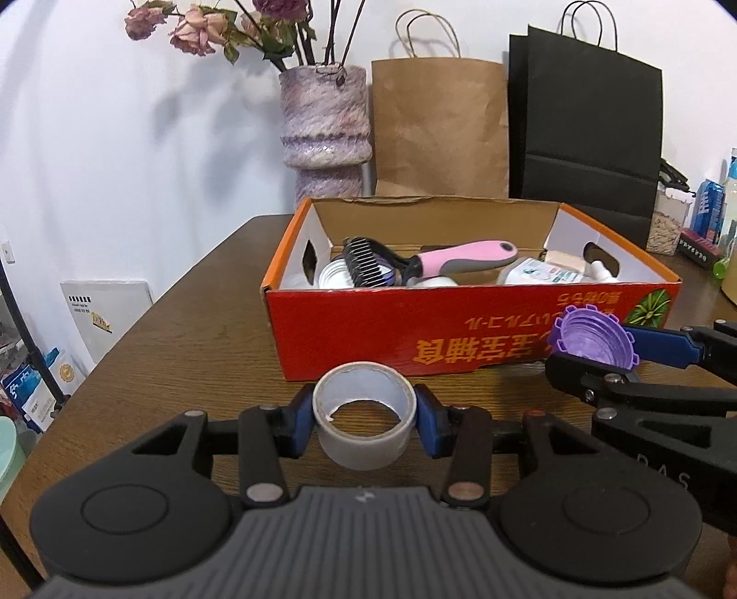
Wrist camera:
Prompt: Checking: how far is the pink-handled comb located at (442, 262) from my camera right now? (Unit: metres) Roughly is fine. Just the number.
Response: 0.29

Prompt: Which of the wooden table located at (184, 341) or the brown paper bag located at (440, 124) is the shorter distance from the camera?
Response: wooden table

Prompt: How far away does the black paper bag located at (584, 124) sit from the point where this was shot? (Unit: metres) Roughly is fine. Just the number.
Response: 0.37

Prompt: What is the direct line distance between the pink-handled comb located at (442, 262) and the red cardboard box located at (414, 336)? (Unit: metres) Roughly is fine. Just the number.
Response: 0.11

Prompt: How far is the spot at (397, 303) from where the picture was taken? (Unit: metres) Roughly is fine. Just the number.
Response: 0.19

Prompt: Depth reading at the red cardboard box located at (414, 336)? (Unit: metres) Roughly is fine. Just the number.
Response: 0.21

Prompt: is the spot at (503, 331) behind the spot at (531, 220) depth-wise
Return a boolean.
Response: false

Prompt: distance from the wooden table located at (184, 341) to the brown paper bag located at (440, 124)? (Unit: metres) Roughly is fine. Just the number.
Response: 0.43

